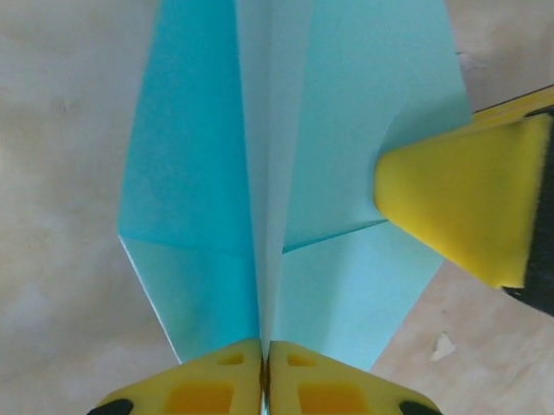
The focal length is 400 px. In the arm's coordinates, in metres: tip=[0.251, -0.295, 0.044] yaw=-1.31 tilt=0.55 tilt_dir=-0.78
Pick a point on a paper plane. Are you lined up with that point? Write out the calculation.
Paper plane: pixel (204, 160)
Spot straight below the gripper: (228, 321)
Gap right in the picture: about -0.004 m
Gap up in the picture: about 0.046 m
Picture right, in the arm's axes = (cos(yaw), sin(yaw)) = (cos(-1.31), sin(-1.31)) = (0.258, -0.966)
Picture up, in the arm's axes = (-sin(yaw), cos(yaw)) = (0.966, 0.258)
Move = gap right * picture right + gap up * picture up = -0.004 * (0.258, -0.966) + 0.046 * (0.966, 0.258) = (0.043, 0.016) m
Goal = tip + move = (0.251, -0.295) + (0.043, 0.016) = (0.294, -0.279) m
Distance to move = sqrt(0.043^2 + 0.016^2) = 0.046 m
Lined up (within 0.02 m)? 0.046 >= 0.02, so no
